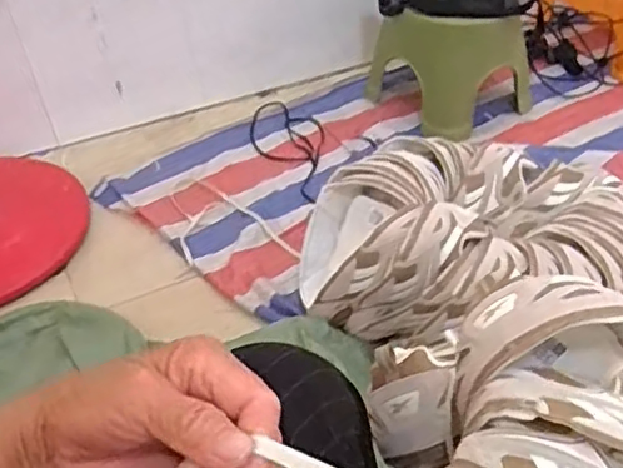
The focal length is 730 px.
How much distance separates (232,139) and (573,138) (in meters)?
0.71

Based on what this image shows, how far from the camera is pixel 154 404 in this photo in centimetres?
30.4

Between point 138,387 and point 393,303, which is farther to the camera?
point 393,303

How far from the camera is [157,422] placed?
0.31 meters

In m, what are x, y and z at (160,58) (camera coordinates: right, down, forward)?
(-0.318, -0.376, 1.611)

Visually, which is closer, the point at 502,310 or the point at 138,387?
the point at 138,387

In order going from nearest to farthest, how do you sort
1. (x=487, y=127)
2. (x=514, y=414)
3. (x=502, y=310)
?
(x=514, y=414) → (x=502, y=310) → (x=487, y=127)

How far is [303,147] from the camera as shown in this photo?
1.50 metres

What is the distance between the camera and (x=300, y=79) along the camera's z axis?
1.69m

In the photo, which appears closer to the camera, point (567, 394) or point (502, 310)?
point (567, 394)

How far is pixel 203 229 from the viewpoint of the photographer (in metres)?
1.32

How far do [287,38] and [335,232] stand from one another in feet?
2.32

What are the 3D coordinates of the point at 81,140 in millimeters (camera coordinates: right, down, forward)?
(-484, -198, 1620)

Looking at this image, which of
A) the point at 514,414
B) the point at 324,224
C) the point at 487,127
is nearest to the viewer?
the point at 514,414

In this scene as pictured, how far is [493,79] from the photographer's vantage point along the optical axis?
5.091ft

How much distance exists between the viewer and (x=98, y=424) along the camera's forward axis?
313 millimetres

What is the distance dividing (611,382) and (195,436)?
0.31 meters

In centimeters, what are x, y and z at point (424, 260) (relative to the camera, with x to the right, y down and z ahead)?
(14.6, 3.4, 92.4)

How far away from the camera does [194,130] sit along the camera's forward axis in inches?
65.36

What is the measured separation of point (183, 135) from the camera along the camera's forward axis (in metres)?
1.66

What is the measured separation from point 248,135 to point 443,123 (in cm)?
41.4

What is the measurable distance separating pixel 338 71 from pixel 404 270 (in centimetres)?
87.8

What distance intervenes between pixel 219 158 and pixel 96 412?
1222 mm
